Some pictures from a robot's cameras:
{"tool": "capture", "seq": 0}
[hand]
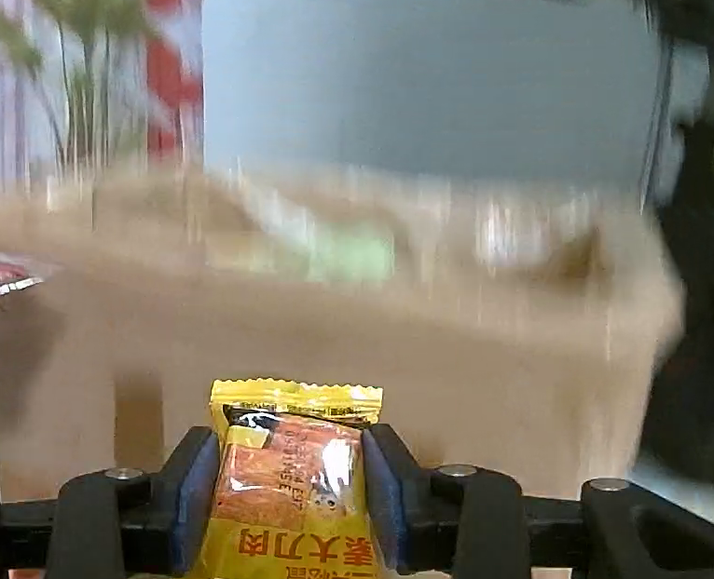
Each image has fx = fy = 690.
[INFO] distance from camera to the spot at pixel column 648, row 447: 1.4 metres
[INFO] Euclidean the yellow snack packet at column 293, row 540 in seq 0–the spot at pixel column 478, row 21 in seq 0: 1.4 metres
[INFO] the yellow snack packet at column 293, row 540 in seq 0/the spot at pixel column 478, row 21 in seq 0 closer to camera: The yellow snack packet at column 293, row 540 in seq 0
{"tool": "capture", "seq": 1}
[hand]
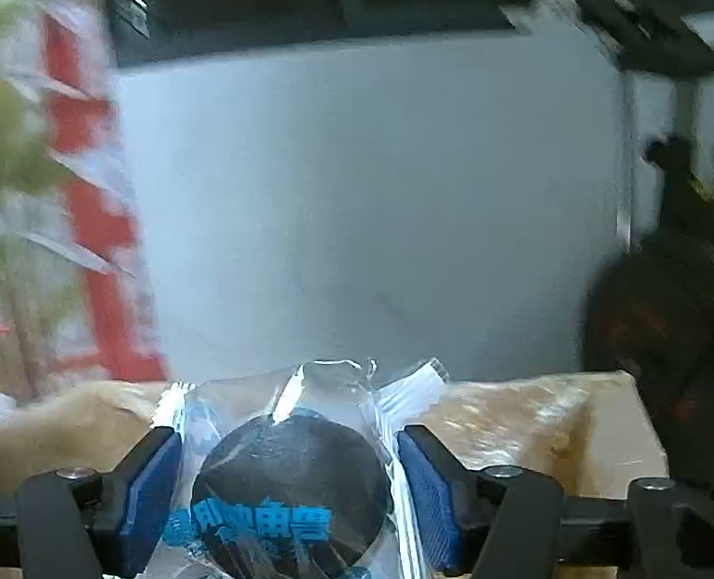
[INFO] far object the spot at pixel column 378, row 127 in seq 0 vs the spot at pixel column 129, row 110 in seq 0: The spot at pixel column 378, row 127 in seq 0
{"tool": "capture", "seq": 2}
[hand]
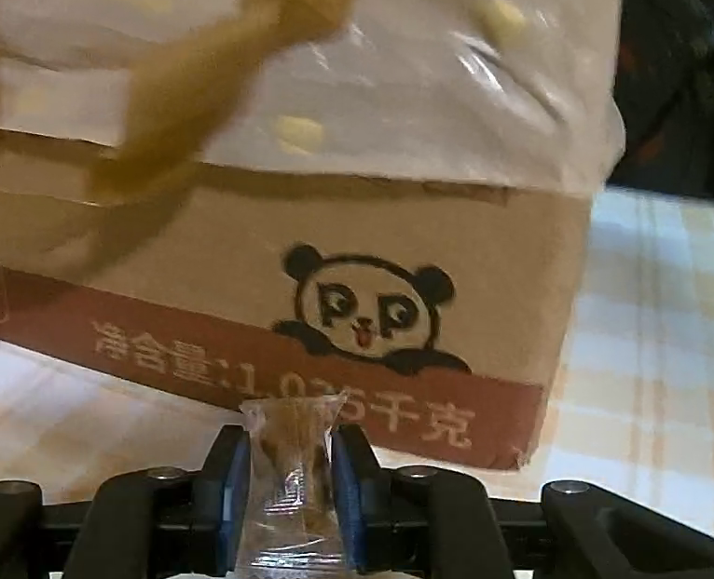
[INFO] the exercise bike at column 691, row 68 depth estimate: 1.1 metres
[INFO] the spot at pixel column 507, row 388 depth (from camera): 0.2 metres
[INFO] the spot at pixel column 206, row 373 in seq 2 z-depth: 0.2 metres
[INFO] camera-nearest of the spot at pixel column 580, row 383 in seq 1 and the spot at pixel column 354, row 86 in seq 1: The spot at pixel column 580, row 383 in seq 1
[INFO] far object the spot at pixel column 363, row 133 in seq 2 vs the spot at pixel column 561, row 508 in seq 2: The spot at pixel column 363, row 133 in seq 2
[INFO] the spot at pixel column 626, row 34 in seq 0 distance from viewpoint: 1.5 metres
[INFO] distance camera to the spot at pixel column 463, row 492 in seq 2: 0.1 metres
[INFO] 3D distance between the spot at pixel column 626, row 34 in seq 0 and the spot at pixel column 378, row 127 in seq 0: 0.7 metres
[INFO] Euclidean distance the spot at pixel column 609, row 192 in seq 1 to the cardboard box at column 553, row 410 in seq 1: 1.4 metres
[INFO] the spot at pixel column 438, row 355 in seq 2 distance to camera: 0.2 metres
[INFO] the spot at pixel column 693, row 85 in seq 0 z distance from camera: 1.5 metres
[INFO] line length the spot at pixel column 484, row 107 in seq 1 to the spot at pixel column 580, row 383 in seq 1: 1.2 metres
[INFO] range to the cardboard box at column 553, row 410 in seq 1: 0.3 metres
